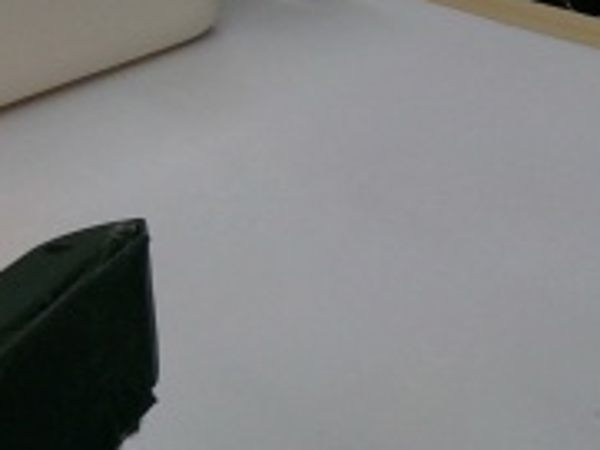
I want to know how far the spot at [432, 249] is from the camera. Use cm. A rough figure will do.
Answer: 26
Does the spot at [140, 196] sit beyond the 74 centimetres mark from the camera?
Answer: No
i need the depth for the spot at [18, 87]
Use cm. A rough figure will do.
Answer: 40
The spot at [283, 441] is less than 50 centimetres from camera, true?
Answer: Yes
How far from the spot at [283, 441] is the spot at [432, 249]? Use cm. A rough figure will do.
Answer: 9
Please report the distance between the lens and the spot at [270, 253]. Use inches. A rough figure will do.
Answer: 11
